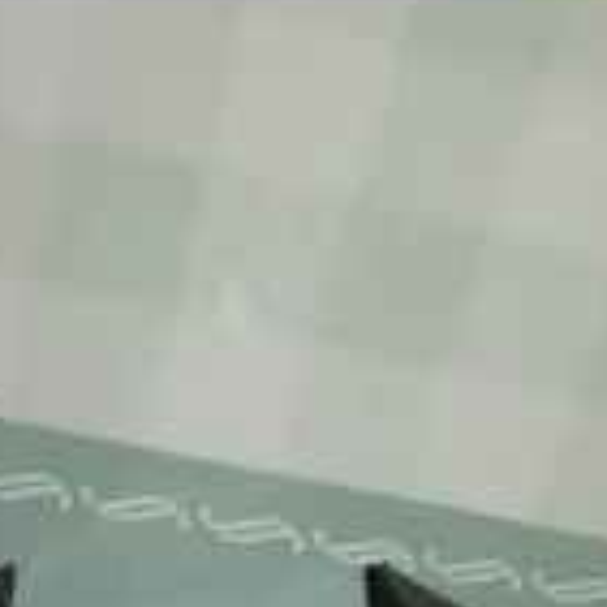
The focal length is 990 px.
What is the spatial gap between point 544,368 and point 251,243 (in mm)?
100

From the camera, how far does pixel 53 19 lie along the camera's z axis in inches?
10.34

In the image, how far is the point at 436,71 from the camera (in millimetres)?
286

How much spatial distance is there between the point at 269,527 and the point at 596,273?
0.125m

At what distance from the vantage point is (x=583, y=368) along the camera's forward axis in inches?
12.48

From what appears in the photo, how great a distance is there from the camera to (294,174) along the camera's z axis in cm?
28.5

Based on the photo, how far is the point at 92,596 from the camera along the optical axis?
11.97 inches

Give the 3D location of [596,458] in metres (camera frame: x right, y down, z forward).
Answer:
(0.093, 0.050, 0.326)

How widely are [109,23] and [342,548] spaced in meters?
0.174

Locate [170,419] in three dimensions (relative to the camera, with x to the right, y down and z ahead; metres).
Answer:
(-0.040, 0.035, 0.296)

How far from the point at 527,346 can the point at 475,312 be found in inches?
0.81

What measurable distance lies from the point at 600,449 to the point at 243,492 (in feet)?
0.377

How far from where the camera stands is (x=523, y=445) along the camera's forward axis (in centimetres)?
32.0

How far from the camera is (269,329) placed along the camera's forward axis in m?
0.295

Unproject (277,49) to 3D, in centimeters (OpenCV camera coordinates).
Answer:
(-0.7, -6.8, 27.6)

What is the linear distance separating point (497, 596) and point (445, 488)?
4.5cm

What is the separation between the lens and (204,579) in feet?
1.018

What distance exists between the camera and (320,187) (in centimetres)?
28.8
